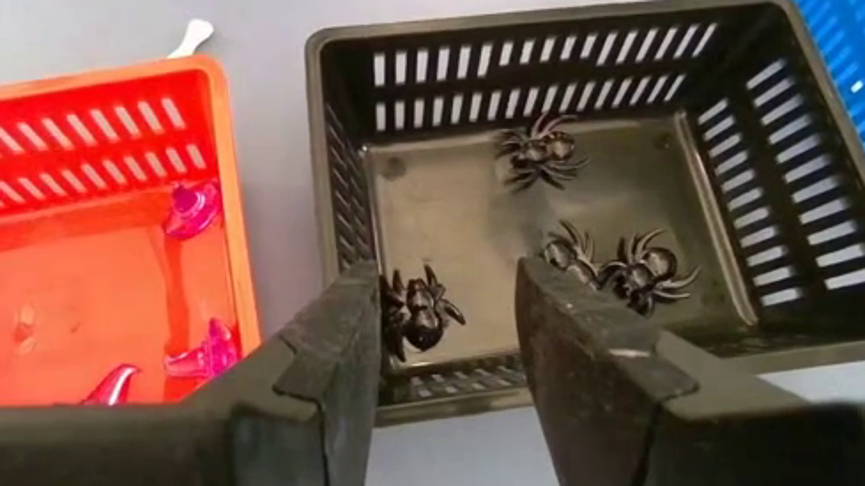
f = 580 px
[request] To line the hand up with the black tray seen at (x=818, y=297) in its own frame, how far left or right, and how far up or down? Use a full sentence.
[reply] The sideways and vertical offset from the gripper's axis to the black tray seen at (x=818, y=297) is 0.119 meters to the right and 0.032 meters down.
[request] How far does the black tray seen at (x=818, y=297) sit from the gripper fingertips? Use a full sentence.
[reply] Measured from the fingertips, the black tray seen at (x=818, y=297) is 0.135 meters away.
